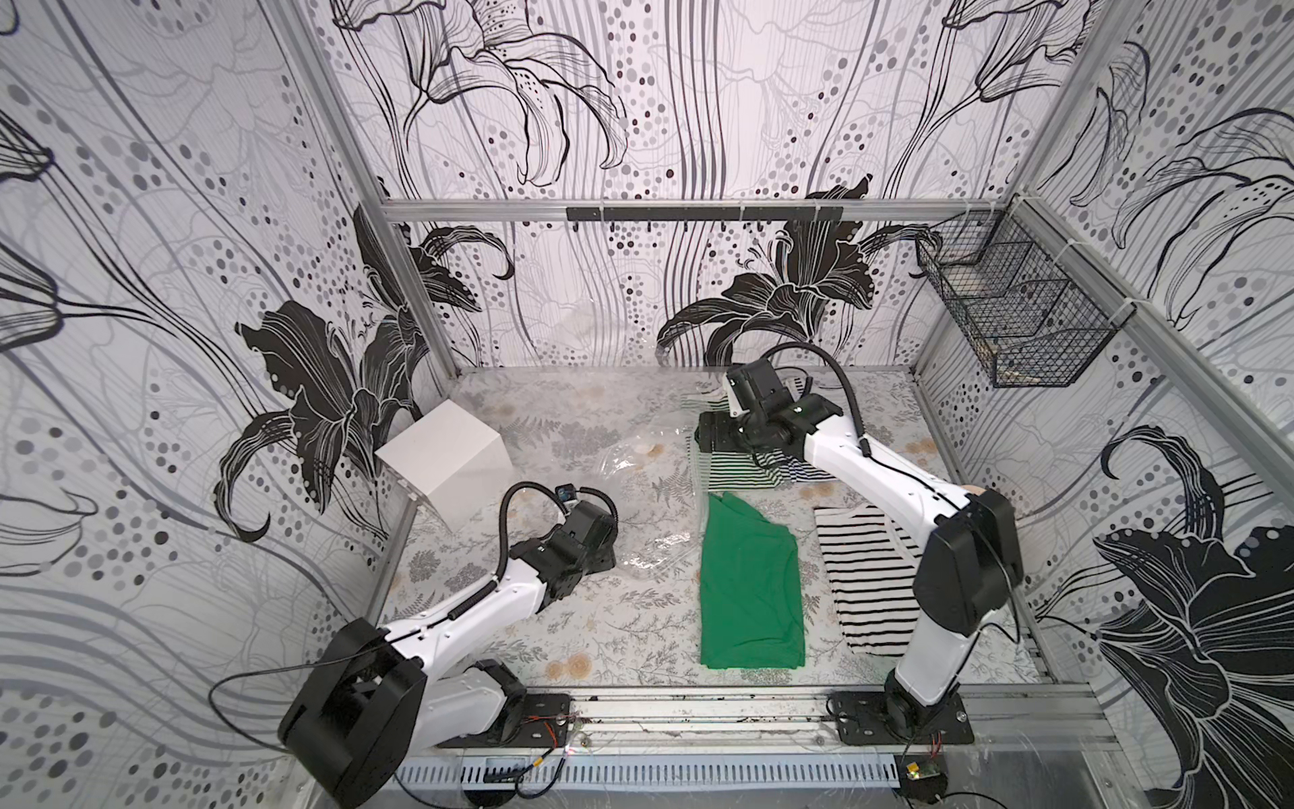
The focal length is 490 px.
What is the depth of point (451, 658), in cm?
48.6
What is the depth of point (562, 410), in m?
1.160
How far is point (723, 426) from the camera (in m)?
0.785
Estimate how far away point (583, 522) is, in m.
0.674
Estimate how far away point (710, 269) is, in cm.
106.8
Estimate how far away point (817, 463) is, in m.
0.614
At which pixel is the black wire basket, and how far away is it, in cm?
(1026, 293), 91.8 cm
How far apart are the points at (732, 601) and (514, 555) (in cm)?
42.5
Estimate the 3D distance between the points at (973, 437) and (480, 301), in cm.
113.4
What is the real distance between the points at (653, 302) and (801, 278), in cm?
33.2
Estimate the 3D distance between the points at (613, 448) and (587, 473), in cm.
11.0
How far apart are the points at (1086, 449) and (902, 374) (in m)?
0.474
